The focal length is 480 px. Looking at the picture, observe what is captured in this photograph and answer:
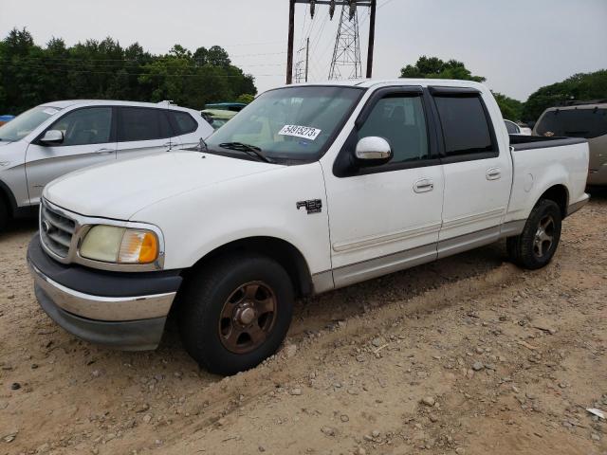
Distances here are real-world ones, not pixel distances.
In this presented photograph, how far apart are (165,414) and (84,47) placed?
76702 millimetres

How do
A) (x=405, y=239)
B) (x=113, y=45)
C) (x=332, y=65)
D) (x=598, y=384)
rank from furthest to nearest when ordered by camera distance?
(x=113, y=45)
(x=332, y=65)
(x=405, y=239)
(x=598, y=384)

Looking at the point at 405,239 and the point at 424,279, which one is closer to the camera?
the point at 405,239

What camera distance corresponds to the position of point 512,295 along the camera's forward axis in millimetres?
4477

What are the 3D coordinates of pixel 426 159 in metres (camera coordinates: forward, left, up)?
(3.80, -0.97, 0.53)

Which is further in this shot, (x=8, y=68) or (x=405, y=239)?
(x=8, y=68)

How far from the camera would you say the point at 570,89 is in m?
60.1

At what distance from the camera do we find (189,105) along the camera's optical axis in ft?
217

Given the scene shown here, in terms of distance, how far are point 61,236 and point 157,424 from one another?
1.22 meters

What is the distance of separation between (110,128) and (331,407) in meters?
5.39

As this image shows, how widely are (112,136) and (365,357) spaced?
503 centimetres

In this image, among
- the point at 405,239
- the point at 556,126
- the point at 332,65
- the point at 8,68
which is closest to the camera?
the point at 405,239

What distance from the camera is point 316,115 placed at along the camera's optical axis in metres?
3.55

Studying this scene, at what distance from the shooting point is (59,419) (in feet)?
8.74

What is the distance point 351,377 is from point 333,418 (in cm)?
44

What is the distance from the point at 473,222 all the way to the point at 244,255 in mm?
2288

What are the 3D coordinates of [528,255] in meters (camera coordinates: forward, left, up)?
(4.97, -2.31, -0.29)

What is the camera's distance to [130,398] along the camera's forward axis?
2859 mm

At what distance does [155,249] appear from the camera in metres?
2.54

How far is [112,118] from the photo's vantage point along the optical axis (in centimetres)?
672

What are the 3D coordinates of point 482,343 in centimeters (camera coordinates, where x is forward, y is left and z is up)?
(355, -131, -85)

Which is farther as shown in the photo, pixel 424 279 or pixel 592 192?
pixel 592 192

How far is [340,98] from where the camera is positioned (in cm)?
360
